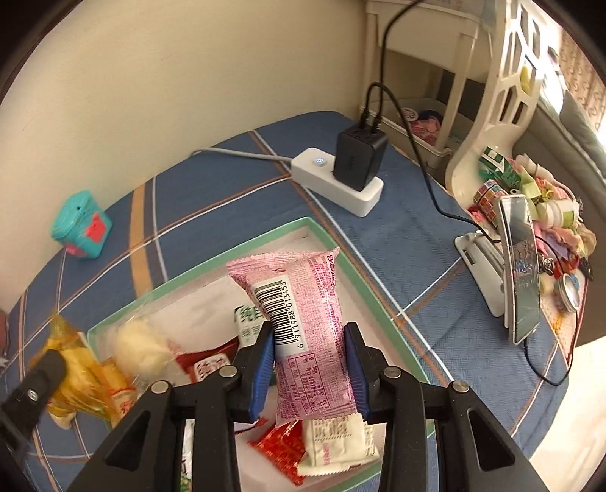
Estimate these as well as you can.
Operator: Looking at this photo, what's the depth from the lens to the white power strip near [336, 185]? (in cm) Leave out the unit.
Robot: 25.4
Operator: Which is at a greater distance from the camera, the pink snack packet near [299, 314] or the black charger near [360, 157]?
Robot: black charger
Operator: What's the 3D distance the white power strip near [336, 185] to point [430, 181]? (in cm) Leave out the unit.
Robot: 16.3
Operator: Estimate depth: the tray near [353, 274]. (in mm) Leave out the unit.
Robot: 202
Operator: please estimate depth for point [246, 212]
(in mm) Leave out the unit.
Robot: 267
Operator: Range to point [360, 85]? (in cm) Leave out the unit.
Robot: 39.0
